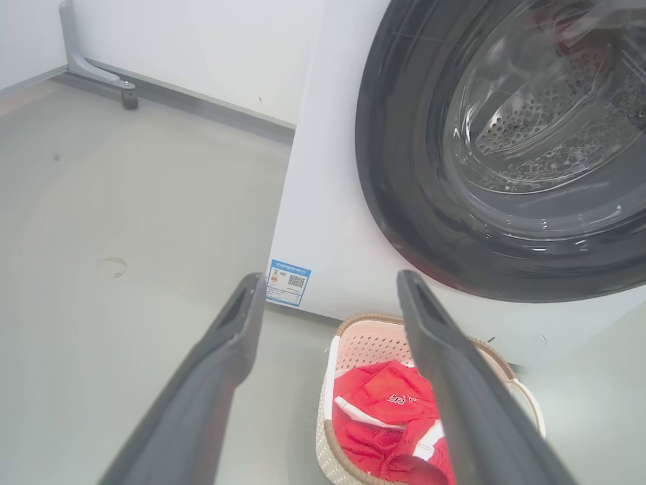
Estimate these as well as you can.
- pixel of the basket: <322, 438>
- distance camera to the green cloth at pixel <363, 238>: Not in view
